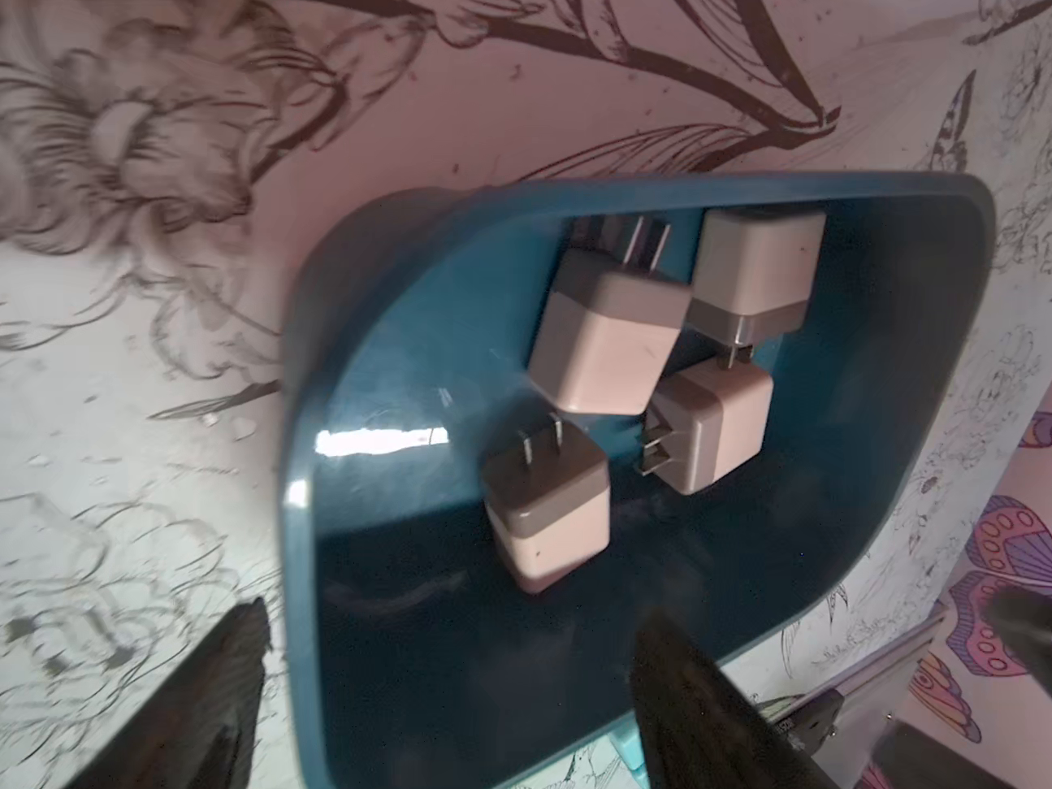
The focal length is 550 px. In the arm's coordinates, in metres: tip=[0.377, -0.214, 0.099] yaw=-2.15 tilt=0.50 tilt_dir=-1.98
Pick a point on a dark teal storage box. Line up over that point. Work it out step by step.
Dark teal storage box: at (418, 610)
Spot straight below the gripper: (319, 406)
Offset right in the image ≈ 0.026 m
Offset up in the image ≈ -0.081 m
Image right, in the arm's axes = (cos(yaw), sin(yaw)) = (cos(-2.15), sin(-2.15)) = (-0.547, -0.837)
Image up, in the arm's axes = (-sin(yaw), cos(yaw)) = (0.837, -0.547)
Move = offset right × image right + offset up × image up = 0.026 × (-0.547, -0.837) + (-0.081) × (0.837, -0.547) = (-0.082, 0.023) m
Target = tip + move = (0.377, -0.214) + (-0.082, 0.023) = (0.295, -0.191) m
Length of the move = √((-0.082)² + 0.023²) = 0.085 m
Lined up to begin with (within 0.02 m)? 0.085 ≥ 0.02, so no
